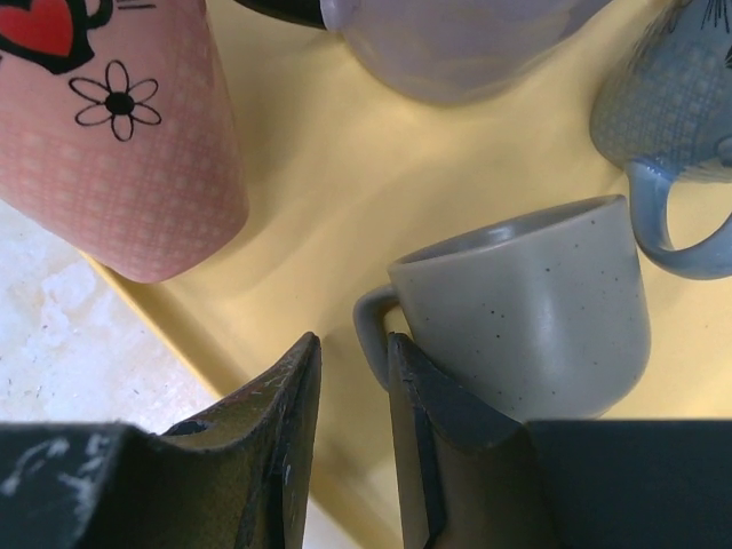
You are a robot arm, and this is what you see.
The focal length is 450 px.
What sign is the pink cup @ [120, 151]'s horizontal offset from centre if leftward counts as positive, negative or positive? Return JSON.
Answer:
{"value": "positive"}
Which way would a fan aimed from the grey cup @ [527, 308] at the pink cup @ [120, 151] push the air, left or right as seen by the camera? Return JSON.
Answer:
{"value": "left"}
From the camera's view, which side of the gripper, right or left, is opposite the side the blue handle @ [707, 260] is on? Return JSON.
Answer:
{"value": "left"}
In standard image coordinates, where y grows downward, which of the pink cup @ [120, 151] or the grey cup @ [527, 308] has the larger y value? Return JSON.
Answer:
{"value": "the grey cup"}
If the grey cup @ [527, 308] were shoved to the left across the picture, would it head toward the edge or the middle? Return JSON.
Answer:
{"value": "the middle"}
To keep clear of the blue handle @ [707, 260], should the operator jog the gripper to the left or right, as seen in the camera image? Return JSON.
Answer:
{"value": "left"}
